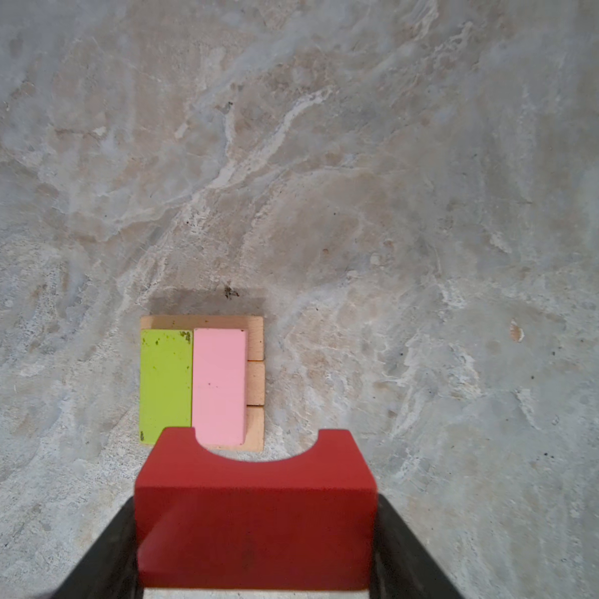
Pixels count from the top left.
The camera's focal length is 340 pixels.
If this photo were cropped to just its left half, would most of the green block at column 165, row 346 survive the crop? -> Yes
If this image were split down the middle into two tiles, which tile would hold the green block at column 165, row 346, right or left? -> Left
